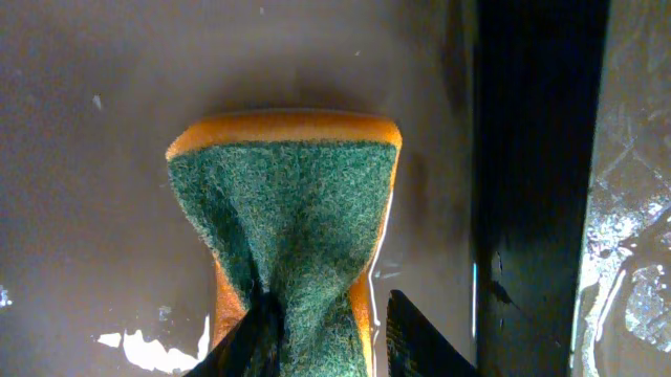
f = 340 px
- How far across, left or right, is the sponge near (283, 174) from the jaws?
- 1.2 cm to the left to line up with the sponge near (283, 174).
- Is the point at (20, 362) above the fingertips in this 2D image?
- No.
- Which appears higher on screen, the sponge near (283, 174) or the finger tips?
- The sponge near (283, 174) is higher in the image.
